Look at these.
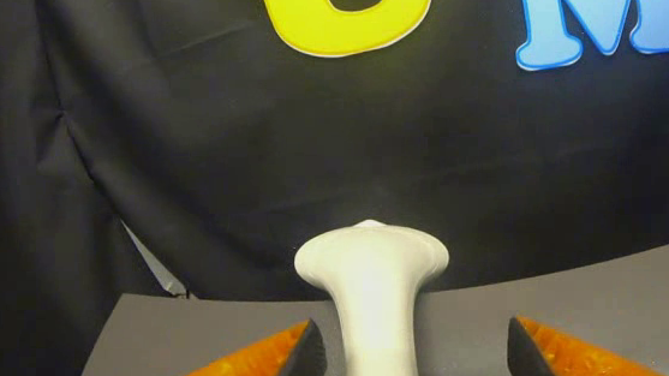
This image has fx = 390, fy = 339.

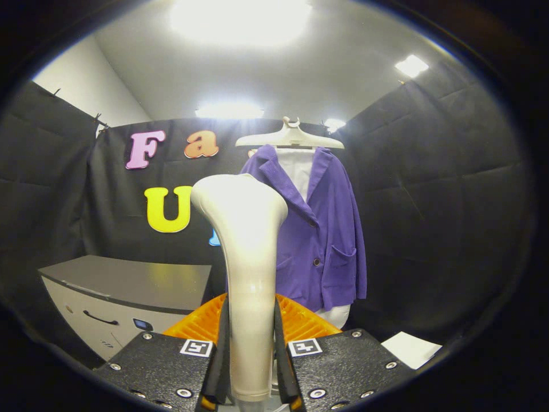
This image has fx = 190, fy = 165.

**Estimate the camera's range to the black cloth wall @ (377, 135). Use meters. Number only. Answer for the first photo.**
0.686

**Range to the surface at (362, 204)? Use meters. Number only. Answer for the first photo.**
0.752

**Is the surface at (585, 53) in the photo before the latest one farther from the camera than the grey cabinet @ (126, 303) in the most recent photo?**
yep

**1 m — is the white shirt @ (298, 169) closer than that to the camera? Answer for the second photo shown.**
yep

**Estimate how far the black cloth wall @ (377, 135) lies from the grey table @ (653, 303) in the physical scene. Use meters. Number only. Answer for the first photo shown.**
0.550

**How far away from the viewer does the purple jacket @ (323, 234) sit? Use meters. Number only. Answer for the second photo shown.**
0.526

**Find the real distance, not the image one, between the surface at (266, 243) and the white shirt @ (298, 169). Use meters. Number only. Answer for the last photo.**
0.479

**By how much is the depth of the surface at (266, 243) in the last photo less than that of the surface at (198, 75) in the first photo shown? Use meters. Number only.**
0.510

